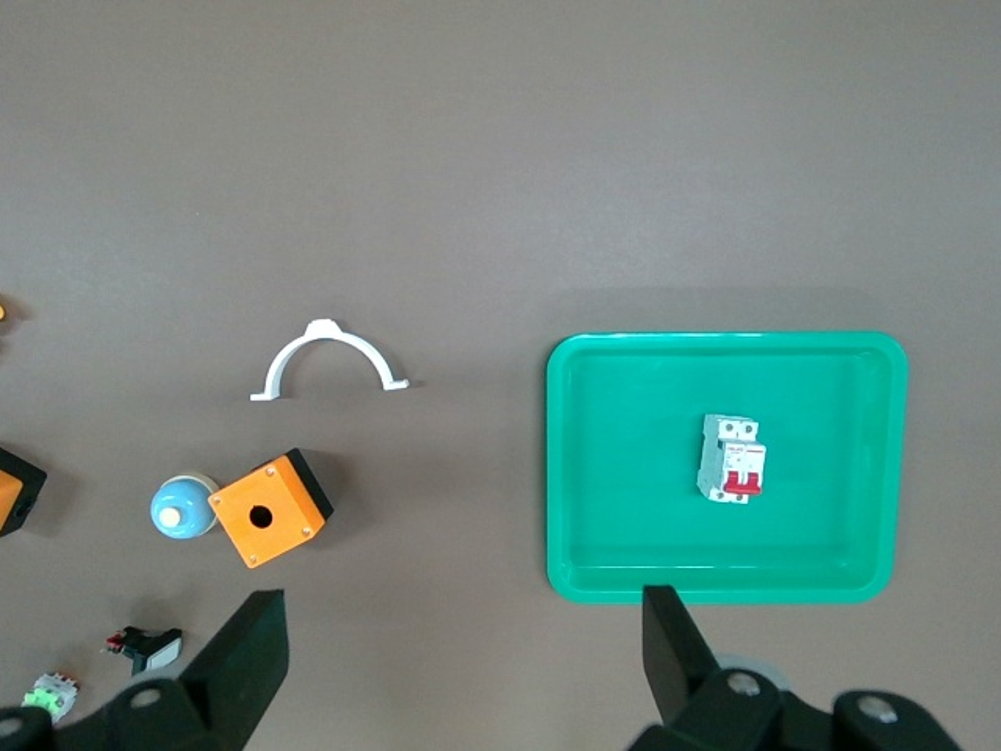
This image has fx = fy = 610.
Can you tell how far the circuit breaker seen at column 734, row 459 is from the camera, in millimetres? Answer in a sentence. Measured from the camera, the circuit breaker seen at column 734, row 459 is 529 mm away.
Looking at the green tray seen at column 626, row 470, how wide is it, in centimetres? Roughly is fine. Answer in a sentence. In reality, the green tray seen at column 626, row 470 is 33 cm wide.
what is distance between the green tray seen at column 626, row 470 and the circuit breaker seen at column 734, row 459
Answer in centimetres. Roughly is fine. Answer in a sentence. In the real scene, the green tray seen at column 626, row 470 and the circuit breaker seen at column 734, row 459 are separated by 11 cm, point to point.
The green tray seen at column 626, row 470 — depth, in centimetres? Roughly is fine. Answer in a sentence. From where the picture was taken, the green tray seen at column 626, row 470 is about 60 cm away.
